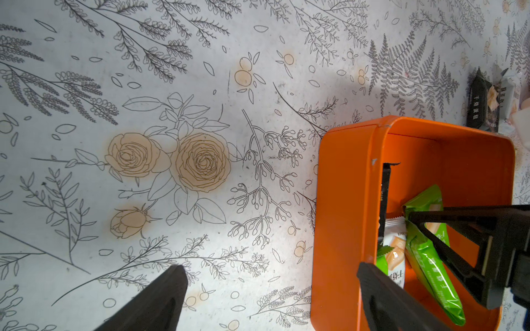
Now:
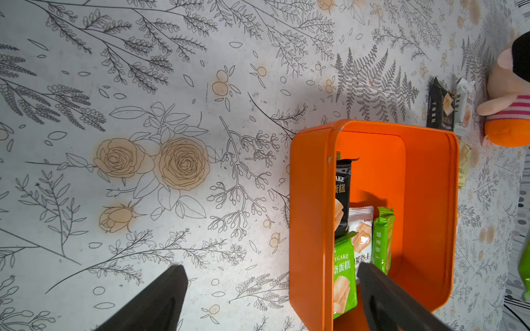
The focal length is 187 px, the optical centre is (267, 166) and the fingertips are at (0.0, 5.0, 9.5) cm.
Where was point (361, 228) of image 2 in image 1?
[394, 242]
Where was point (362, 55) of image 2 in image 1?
[398, 42]
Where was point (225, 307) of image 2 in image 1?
[245, 323]
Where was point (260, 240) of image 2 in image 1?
[284, 249]
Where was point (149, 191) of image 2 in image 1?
[164, 192]
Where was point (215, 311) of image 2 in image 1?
[234, 327]
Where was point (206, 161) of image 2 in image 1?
[227, 160]
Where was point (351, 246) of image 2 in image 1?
[385, 263]
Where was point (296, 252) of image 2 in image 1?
[320, 264]
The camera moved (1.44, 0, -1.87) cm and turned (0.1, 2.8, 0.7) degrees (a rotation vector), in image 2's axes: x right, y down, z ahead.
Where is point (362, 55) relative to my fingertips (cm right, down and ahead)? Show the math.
In image 1: (398, 42)
Lens distortion: small
Without the rotation = (398, 42) rotated by (-0.1, -2.8, -0.7) degrees = (383, 45)
Disparity in x = 383 - 362 = 21 px
Pixels from centre = 383 - 267 = 116 px
Depth = (focal length * move right - pixels from centre * move ahead) / disparity = (187 * 1.44 - 116 * (-1.87)) / 21 = (269.28 - (-216.92)) / 21 = 486.2 / 21 = 23.2 cm
Right of the camera ~ 11.9 cm
Down from the camera ~ -13.0 cm
Offset = (right, down, depth) - fingertips = (11.9, -13.0, 23.2) - (0.0, 5.0, 9.5) = (11.9, -18.0, 13.7) cm
Between the fingers? no
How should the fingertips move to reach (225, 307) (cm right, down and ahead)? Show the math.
In image 1: (245, 323)
Lens distortion: small
Without the rotation = (245, 323) rotated by (-0.1, -2.8, -0.7) degrees = (238, 325)
Disparity in y = 325 - 307 = 18 px
Pixels from centre = 325 - 166 = 159 px
Depth = (focal length * move down - pixels from centre * move ahead) / disparity = (187 * 0 - 159 * (-1.87)) / 18 = (0 - (-297.33)) / 18 = 297.33 / 18 = 16.5 cm
Right of the camera ~ -3.7 cm
Down from the camera ~ 11.8 cm
Offset = (right, down, depth) - fingertips = (-3.7, 11.8, 16.5) - (0.0, 5.0, 9.5) = (-3.7, 6.8, 7.0) cm
Between the fingers? no
